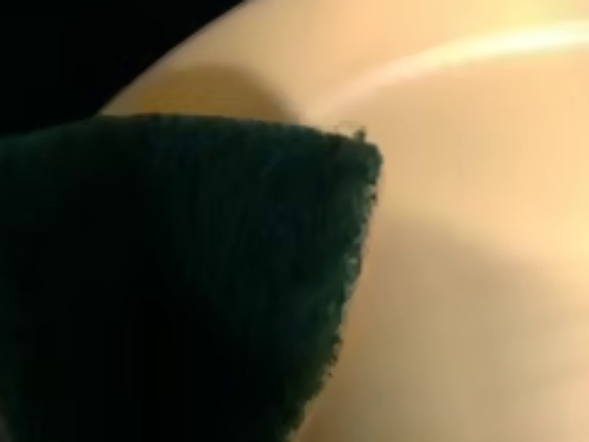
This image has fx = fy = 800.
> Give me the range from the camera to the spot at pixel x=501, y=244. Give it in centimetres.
11.6 centimetres
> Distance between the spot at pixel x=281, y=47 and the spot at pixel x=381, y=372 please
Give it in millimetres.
45 millimetres
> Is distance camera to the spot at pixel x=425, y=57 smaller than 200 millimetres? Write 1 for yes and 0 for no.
1
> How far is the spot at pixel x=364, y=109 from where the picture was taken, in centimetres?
11.5 centimetres
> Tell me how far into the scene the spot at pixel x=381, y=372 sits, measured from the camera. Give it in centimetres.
11.1 centimetres
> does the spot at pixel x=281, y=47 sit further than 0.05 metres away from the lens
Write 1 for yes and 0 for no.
1
